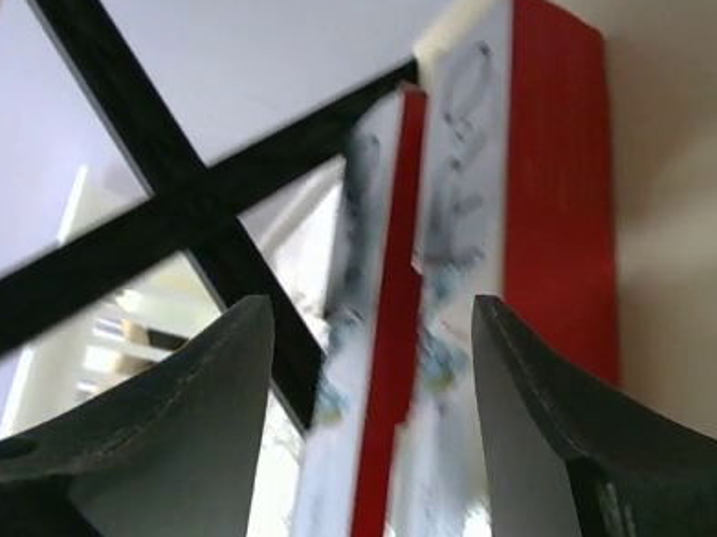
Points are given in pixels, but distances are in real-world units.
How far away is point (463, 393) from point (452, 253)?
0.139ft

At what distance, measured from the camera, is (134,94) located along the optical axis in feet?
1.012

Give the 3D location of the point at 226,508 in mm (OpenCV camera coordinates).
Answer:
(-20, 36, 113)

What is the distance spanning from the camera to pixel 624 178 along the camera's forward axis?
203 mm

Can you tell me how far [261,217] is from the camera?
0.627 meters

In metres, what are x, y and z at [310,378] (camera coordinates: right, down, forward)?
(-0.019, 0.045, 0.301)

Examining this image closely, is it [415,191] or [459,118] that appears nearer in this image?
[459,118]

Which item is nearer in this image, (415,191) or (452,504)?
(452,504)

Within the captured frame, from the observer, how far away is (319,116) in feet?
1.081

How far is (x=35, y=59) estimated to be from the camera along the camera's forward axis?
48.2 cm

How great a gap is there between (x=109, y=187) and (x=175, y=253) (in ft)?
0.986

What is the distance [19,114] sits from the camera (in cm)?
54.1

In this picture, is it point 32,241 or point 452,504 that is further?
point 32,241

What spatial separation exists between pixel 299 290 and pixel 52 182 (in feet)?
0.843

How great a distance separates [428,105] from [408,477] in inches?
5.43

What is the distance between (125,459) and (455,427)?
11.2 cm

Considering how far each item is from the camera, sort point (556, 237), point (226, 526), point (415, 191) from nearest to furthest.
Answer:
1. point (226, 526)
2. point (556, 237)
3. point (415, 191)

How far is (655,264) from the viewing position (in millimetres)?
185

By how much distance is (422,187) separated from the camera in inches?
9.09

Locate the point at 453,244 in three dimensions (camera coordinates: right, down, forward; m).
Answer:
(0.027, -0.007, 0.202)

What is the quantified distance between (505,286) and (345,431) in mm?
84

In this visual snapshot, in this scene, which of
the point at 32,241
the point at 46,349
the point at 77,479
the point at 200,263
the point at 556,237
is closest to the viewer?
the point at 77,479

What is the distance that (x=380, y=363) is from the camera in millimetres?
229
